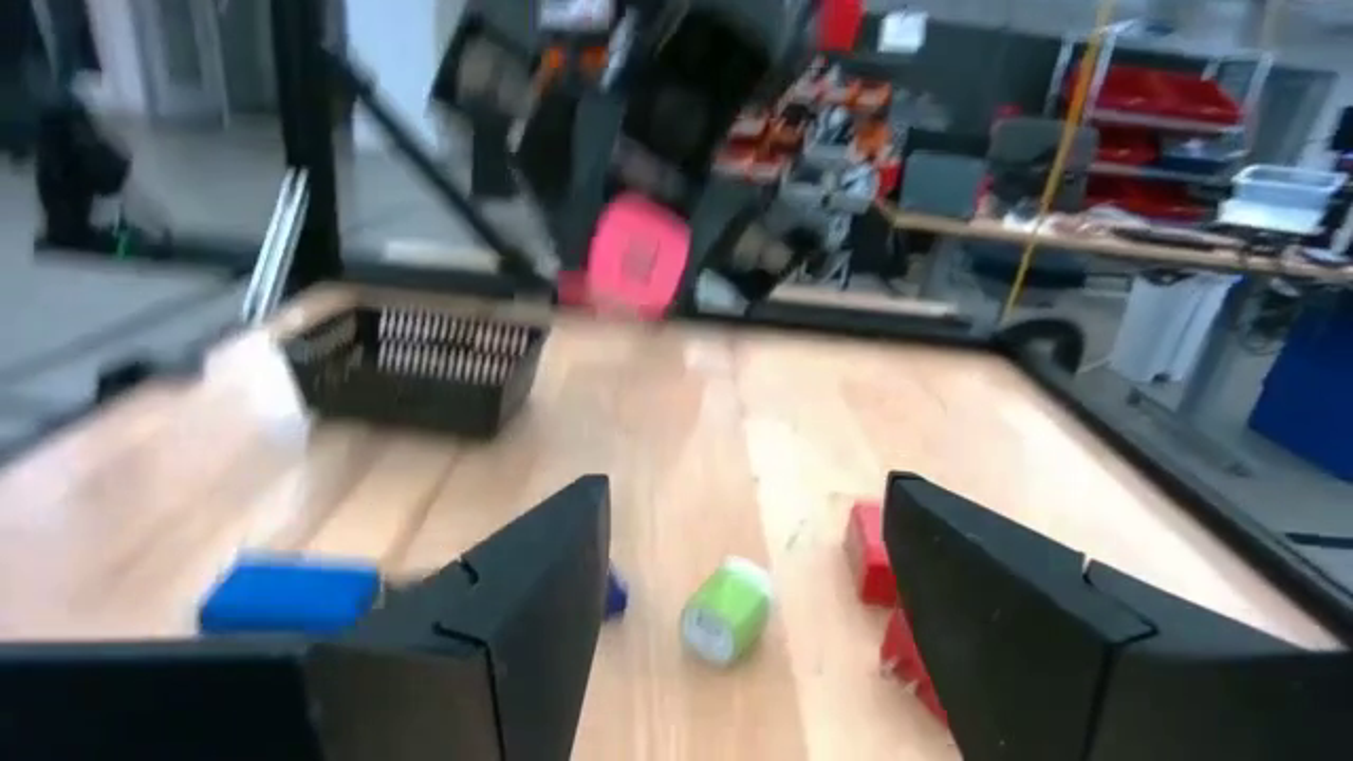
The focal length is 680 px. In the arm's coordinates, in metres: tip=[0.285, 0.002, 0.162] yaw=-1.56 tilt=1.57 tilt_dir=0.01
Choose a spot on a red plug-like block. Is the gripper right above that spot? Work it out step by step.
Red plug-like block: at (899, 656)
Spot straight below the gripper: below the image
Offset right in the image ≈ 0.102 m
Offset up in the image ≈ 0.142 m
Image right, in the arm's axes = (cos(yaw), sin(yaw)) = (cos(-1.56), sin(-1.56)) = (0.011, -1.000)
Image up, in the arm's axes = (-sin(yaw), cos(yaw)) = (1.000, 0.011)
Move = offset right · image right + offset up · image up = 0.102 · (0.011, -1.000) + 0.142 · (1.000, 0.011) = (0.143, -0.100) m
New position = tip + move = (0.285, 0.002) + (0.143, -0.100) = (0.428, -0.098) m
Length of the move = √(0.143² + (-0.100)²) = 0.174 m
Lined up (within 0.02 m)? 0.174 ≥ 0.02, so no
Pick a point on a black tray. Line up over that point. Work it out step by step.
Black tray: at (453, 358)
Spot straight below the gripper: below the image
Offset right in the image ≈ -0.173 m
Offset up in the image ≈ 0.395 m
Image right, in the arm's axes = (cos(yaw), sin(yaw)) = (cos(-1.56), sin(-1.56)) = (0.011, -1.000)
Image up, in the arm's axes = (-sin(yaw), cos(yaw)) = (1.000, 0.011)
Move = offset right · image right + offset up · image up = -0.173 · (0.011, -1.000) + 0.395 · (1.000, 0.011) = (0.393, 0.177) m
New position = tip + move = (0.285, 0.002) + (0.393, 0.177) = (0.678, 0.179) m
Length of the move = √(0.393² + 0.177²) = 0.431 m
Lined up before the move (within 0.02 m)? 0.431 ≥ 0.02, so no
